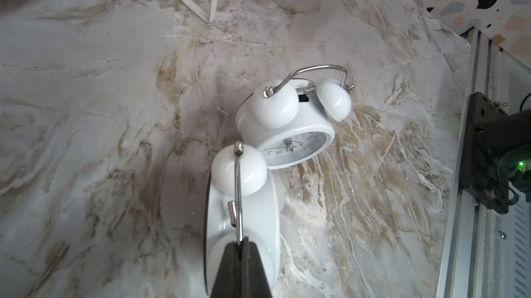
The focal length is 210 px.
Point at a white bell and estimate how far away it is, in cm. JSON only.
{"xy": [332, 94], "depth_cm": 15.5}
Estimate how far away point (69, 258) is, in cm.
16.2
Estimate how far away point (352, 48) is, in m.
0.34
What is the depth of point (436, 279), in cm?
23.6
